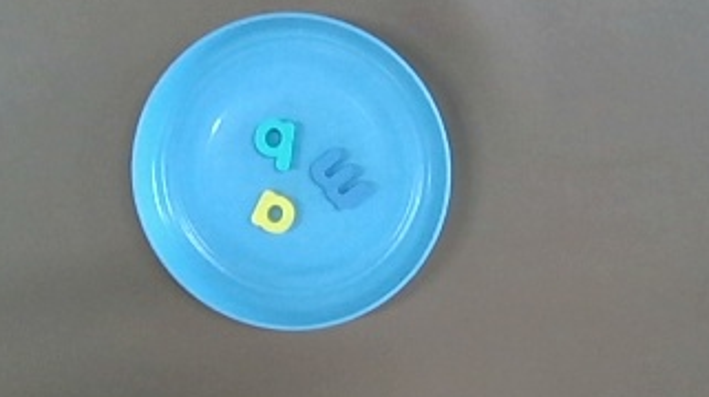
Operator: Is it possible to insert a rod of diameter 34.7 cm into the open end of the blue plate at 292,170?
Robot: No
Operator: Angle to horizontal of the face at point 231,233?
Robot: About 4 degrees
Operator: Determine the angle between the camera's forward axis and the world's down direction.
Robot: About 9 degrees
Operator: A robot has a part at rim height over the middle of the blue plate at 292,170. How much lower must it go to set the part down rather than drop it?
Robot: About 1.9 cm
